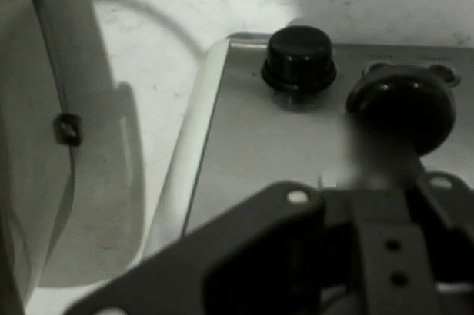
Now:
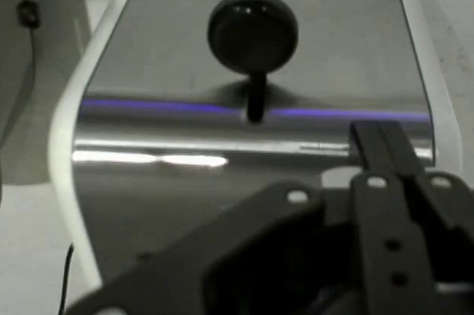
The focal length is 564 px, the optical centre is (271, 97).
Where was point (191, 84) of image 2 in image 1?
hidden
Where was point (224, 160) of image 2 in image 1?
out of view
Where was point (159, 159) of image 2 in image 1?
out of view
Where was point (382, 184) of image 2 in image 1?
on the gripper
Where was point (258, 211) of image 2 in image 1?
on the gripper
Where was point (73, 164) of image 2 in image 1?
out of view
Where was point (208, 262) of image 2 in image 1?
on the gripper
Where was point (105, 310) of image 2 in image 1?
on the gripper
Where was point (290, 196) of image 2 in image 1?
on the gripper
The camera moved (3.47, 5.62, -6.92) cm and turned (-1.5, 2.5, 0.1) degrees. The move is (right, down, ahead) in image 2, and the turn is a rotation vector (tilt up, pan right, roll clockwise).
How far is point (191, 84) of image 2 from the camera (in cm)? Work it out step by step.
Same point in image 1: hidden, so can't triangulate
Estimated depth: about 22.0 cm
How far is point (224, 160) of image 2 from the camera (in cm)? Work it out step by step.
Same point in image 1: out of view, so can't triangulate
Estimated depth: about 20.6 cm
